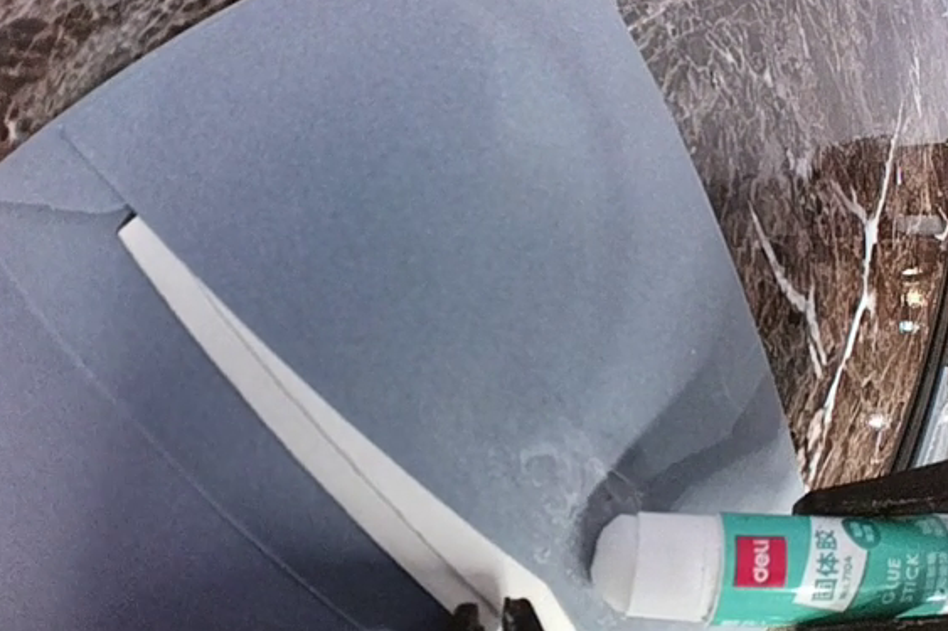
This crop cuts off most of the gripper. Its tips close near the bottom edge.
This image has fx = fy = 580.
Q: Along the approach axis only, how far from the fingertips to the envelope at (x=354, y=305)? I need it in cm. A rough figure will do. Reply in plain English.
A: The axial distance from the jaws to the envelope at (x=354, y=305) is 1 centimeter.
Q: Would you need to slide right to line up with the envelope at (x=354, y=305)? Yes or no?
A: No
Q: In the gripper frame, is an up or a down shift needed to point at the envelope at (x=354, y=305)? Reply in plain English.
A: For pointing at the envelope at (x=354, y=305), the required vertical shift in the tool frame is up.
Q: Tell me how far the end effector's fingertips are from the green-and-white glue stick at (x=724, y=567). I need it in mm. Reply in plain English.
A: The distance separating the green-and-white glue stick at (x=724, y=567) from the fingertips is 42 millimeters.
